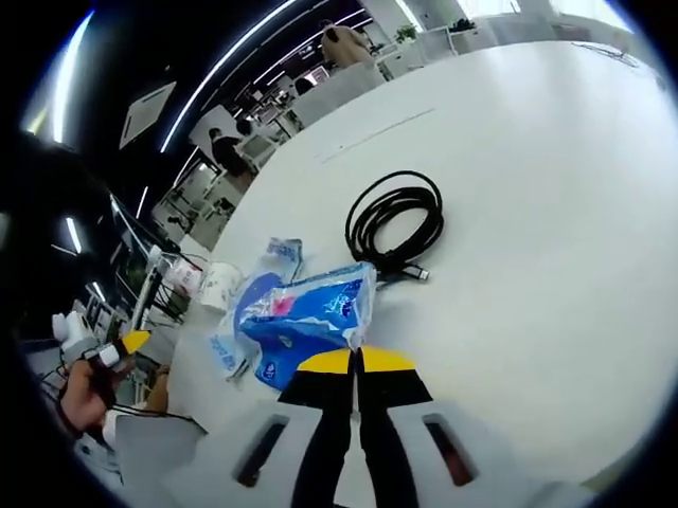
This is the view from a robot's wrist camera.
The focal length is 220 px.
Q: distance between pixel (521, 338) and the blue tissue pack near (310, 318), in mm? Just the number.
141

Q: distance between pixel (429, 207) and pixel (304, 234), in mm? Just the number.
197

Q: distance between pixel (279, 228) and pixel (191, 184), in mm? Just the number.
5393

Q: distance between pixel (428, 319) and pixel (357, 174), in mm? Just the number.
274

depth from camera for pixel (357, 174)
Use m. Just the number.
0.360

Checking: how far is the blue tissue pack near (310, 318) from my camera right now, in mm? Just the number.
133

